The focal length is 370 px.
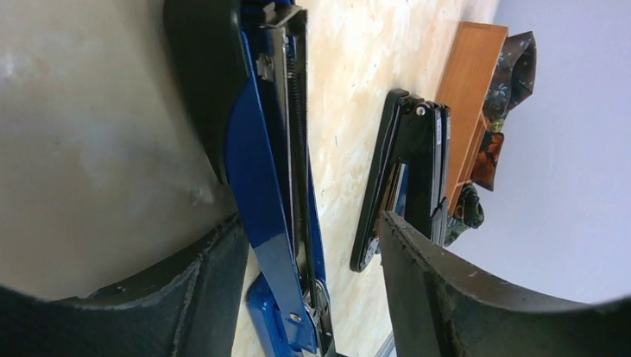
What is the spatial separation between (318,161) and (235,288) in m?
0.089

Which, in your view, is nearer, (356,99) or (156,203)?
(156,203)

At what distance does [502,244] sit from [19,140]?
0.778 metres

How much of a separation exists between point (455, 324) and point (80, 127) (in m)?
0.092

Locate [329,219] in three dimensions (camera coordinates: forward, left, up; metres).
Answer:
(0.241, -0.009, -0.026)

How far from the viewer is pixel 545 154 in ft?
2.216

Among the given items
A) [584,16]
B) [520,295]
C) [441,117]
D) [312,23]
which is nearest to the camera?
[520,295]

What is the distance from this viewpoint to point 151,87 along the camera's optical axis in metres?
0.098

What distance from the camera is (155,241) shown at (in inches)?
4.56

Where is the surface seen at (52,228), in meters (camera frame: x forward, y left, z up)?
(0.086, 0.062, -0.012)

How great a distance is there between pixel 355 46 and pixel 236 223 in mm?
117

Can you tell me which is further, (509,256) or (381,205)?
(509,256)

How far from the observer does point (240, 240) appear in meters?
0.140

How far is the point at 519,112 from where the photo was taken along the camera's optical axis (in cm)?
68.8

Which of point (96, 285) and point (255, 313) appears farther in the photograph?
point (255, 313)

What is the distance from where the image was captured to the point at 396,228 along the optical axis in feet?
0.408

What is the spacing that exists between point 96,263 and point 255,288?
0.088 m

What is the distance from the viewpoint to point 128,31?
87 millimetres

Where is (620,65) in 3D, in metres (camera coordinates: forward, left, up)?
(0.618, -0.510, 0.190)

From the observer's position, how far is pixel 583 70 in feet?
2.104

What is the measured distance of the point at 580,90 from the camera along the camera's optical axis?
645 millimetres

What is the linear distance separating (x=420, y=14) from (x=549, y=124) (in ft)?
1.714

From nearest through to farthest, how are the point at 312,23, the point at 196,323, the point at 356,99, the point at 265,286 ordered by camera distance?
the point at 196,323 < the point at 312,23 < the point at 265,286 < the point at 356,99
